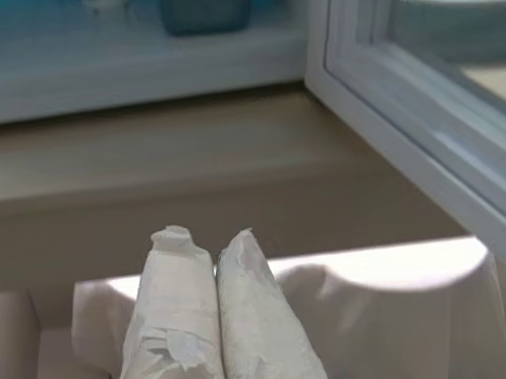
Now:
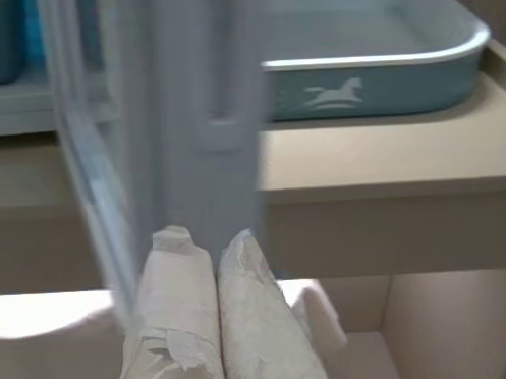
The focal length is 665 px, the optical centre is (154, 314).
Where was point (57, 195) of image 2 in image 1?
[325, 151]
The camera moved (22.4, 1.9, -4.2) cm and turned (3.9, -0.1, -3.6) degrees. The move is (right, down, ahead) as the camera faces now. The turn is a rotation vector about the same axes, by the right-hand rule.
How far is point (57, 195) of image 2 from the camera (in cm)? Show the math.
Same point in image 1: (325, 151)
Lens distortion: small
Corrected for the turn = (325, 151) rotated by (-3.9, 0.1, 3.6) degrees = (332, 209)
Disparity in x = 332 - 57 = 275 px
Pixels from centre = 332 - 154 = 178 px
Depth = (focal length * move right - pixels from centre * move ahead) / disparity = (665 * 22.4 - 178 * (-4.2)) / 275 = (14896 - (-747.6)) / 275 = 15643.6 / 275 = 56.9 cm
